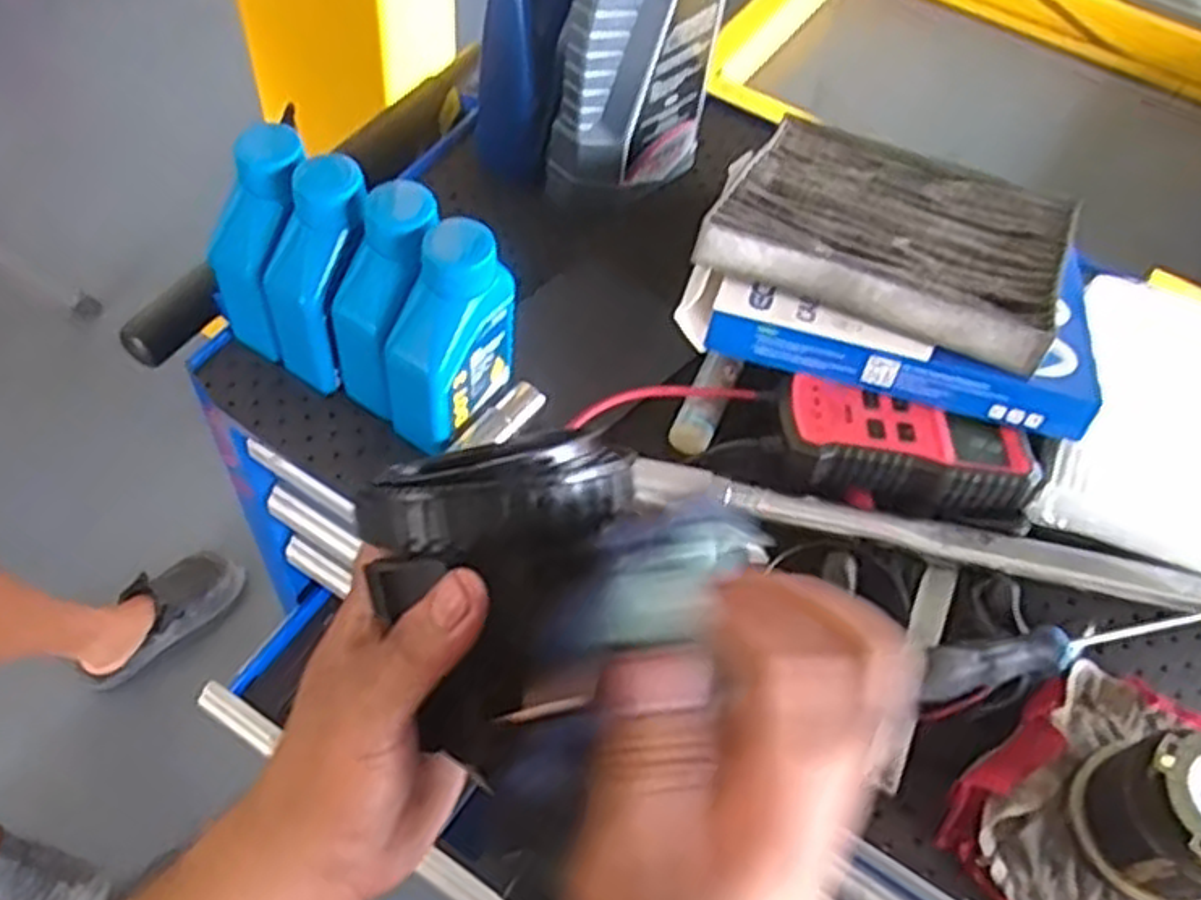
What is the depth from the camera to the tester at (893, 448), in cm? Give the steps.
Edges: (778, 423), (1037, 489)
True span across the line of sight: about 15.8 cm
Span in pixels = sqrt((1037 - 778)^2 + (489 - 423)^2) = 267 px
Focal length: about 970 px
Depth = focal length * true span / span in pixels = 970 * 15.8 / 267 = 57.4 cm
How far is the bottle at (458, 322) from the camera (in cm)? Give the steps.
Edges: (491, 231), (412, 446)
True span across the line of sight: about 13.2 cm
Span in pixels = sqrt((491 - 412)^2 + (446 - 231)^2) = 229 px
Depth = focal length * true span / span in pixels = 970 * 13.2 / 229 = 55.9 cm
